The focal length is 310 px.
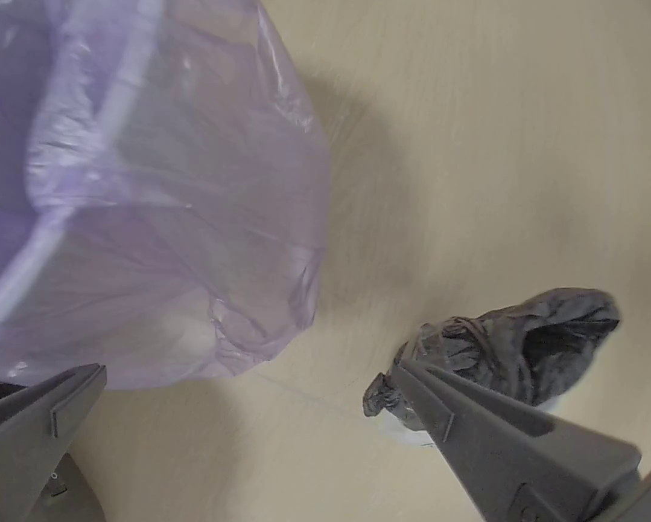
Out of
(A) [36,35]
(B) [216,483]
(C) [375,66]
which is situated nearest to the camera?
(A) [36,35]

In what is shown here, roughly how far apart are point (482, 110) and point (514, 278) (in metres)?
0.177

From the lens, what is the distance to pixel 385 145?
0.310 m

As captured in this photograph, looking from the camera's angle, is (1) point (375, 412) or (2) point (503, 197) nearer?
(1) point (375, 412)

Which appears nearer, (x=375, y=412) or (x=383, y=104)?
(x=375, y=412)

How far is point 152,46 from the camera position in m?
0.065

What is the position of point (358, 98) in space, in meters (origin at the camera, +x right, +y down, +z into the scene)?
(0.041, -0.172, 0.315)

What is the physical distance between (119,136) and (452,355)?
19.1 cm

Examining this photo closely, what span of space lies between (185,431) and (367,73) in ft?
1.410

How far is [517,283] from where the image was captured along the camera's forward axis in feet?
0.972

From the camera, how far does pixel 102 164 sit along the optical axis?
63mm

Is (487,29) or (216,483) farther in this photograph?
(487,29)

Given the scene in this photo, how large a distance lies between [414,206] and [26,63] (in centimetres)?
35.2

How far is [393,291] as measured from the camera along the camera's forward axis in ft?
0.974

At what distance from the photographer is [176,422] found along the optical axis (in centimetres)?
28.5

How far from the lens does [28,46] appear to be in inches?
4.60

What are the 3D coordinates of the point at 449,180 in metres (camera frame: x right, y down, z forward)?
(0.126, -0.076, 0.306)

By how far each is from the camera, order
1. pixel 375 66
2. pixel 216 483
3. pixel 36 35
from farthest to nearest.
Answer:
pixel 375 66 → pixel 216 483 → pixel 36 35

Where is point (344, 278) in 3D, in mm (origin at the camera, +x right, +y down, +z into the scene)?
(18, 17, 298)

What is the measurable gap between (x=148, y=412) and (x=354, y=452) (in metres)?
0.211

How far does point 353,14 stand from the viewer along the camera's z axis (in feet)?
1.072

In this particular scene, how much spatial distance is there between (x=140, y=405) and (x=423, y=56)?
50.1 centimetres

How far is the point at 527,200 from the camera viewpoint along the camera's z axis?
0.994ft
